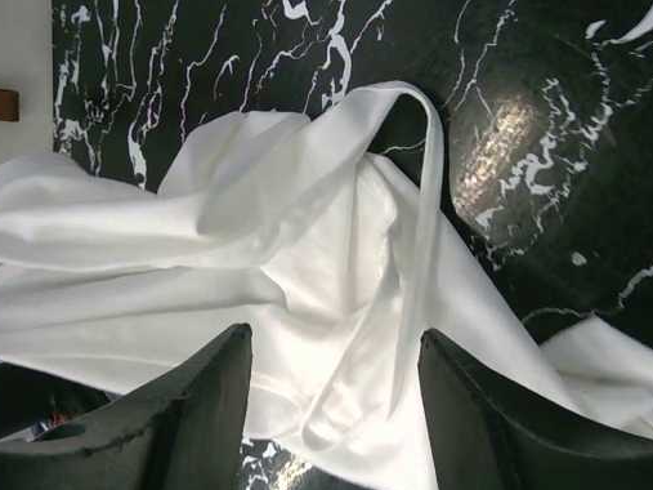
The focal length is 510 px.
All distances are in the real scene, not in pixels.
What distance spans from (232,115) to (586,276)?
6.54 inches

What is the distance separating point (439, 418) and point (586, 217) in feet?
0.33

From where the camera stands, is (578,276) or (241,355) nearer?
(241,355)

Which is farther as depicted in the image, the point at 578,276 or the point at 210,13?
the point at 210,13

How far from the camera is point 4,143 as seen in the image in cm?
36.6

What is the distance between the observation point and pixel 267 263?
229mm

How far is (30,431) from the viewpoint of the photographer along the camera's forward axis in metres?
0.44

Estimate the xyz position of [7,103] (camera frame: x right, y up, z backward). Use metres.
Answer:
(-0.218, 0.096, -0.352)

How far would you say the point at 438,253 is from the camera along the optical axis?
0.616 ft

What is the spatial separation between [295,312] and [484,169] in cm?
10.4

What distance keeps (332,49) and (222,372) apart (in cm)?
16.3

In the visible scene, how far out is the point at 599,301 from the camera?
173 mm

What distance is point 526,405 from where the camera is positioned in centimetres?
8.4

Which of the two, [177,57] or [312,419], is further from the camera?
[177,57]

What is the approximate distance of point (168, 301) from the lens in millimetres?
240

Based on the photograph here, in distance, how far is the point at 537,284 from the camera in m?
0.18

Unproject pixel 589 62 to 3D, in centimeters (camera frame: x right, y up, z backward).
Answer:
(8.6, 6.0, -16.5)

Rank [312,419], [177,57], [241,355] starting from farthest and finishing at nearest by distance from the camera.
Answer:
[177,57]
[312,419]
[241,355]

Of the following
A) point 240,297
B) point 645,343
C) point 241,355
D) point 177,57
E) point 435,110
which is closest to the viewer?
point 241,355

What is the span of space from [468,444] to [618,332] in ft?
0.33

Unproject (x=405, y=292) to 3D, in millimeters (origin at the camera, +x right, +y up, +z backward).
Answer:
(30, -18, -194)

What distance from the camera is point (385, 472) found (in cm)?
20.3

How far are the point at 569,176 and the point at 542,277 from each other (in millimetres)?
38
